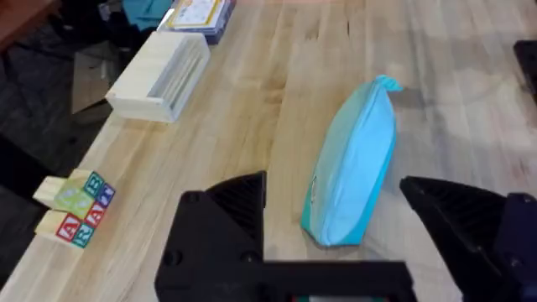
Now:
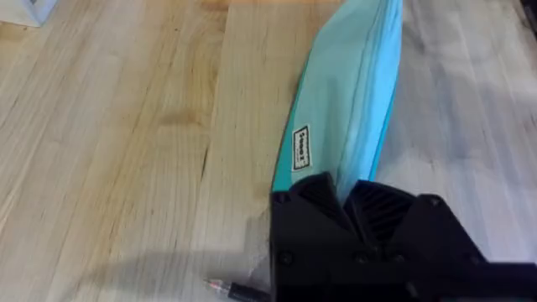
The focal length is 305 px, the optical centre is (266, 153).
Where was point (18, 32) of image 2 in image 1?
[164, 126]
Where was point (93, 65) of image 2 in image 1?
[201, 142]
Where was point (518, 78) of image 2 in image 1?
[512, 133]
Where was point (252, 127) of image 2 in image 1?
[293, 177]
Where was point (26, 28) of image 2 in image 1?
[167, 124]
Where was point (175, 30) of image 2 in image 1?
[248, 118]
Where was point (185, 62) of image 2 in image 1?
[253, 137]
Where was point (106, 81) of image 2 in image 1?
[207, 152]
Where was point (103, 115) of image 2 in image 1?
[205, 171]
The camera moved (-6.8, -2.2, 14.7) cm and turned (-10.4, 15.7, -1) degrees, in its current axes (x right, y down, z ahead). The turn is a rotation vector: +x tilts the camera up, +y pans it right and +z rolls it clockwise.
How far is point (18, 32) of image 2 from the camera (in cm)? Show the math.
Same point in image 1: (164, 126)
Lens distortion: small
Without the rotation = (164, 126) rotated by (10.4, -15.7, 1) degrees = (53, 57)
Shift in x = 53 - 18 = 35 px
Pixels from centre = 53 - 266 = -213 px
Depth = (focal length * move right - pixels from centre * move ahead) / shift = (305 * (-6.8) - (-213) * 14.7) / 35 = (-2074 - (-3131.1)) / 35 = 1057.1 / 35 = 30.2 cm
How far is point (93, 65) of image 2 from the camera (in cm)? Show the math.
Same point in image 1: (201, 142)
Lens distortion: small
Without the rotation = (201, 142) rotated by (10.4, -15.7, 1) degrees = (103, 79)
Shift in y = 79 - 65 = 14 px
Pixels from centre = 79 - 153 = -74 px
Depth = (focal length * move down - pixels from centre * move ahead) / shift = (305 * (-2.2) - (-74) * 14.7) / 14 = (-671 - (-1087.8)) / 14 = 416.8 / 14 = 29.8 cm
